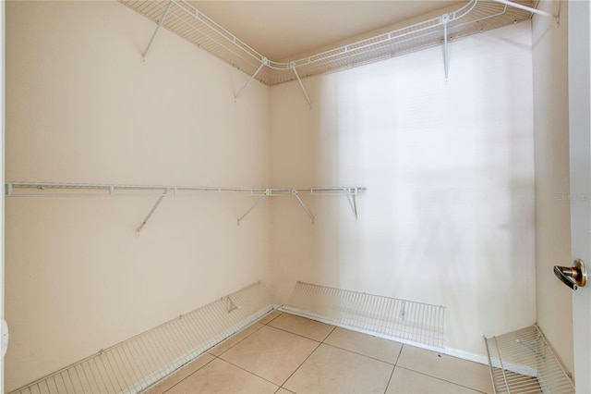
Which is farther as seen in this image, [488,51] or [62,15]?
[488,51]

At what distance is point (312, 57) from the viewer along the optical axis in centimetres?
221

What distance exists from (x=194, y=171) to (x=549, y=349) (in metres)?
2.40

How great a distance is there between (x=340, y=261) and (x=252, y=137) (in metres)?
1.42

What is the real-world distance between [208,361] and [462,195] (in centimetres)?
213

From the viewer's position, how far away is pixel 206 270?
2000 millimetres

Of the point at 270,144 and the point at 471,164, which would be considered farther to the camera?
the point at 270,144

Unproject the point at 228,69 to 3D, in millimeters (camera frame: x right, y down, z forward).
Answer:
(-574, -1089, 2209)

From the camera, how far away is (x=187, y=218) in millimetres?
1872

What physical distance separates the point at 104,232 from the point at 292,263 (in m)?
1.61

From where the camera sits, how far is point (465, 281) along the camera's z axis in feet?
6.00

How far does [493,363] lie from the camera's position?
1.71 m

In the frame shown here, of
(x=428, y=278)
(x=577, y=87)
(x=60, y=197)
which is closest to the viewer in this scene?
(x=577, y=87)

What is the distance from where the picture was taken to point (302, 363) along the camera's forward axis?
69.6 inches

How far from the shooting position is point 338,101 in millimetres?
2301

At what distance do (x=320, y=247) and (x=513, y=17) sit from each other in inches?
83.9

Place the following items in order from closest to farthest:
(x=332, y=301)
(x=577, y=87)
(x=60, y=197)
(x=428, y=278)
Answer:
1. (x=577, y=87)
2. (x=60, y=197)
3. (x=428, y=278)
4. (x=332, y=301)

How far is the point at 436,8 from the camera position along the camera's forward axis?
6.17ft

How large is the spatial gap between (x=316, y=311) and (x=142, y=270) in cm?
153

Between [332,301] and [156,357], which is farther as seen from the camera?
[332,301]

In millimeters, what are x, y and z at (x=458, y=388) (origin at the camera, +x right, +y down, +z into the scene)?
(973, 1144, 1537)

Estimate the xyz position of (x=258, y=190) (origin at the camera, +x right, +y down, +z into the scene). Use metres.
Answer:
(-0.36, -0.06, 2.51)

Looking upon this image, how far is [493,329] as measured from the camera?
1758 mm
